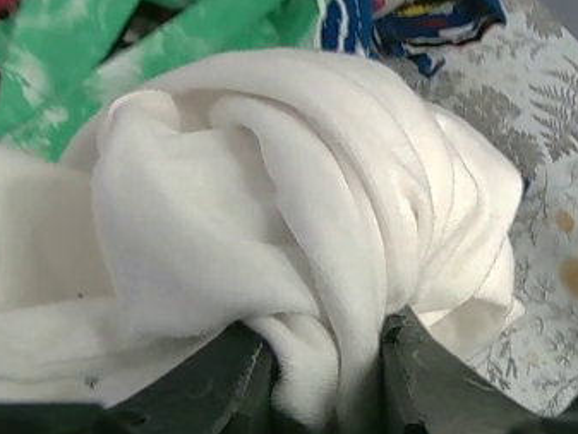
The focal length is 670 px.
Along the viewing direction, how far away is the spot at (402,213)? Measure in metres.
Depth: 0.121 m.
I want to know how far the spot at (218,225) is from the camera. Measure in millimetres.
Looks like 120 mm.
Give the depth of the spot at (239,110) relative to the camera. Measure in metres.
Estimated at 0.133 m.
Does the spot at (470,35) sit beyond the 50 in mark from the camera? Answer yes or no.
no
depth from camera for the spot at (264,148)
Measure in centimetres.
Looks like 12.4 cm.
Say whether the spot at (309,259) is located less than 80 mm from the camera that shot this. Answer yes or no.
no
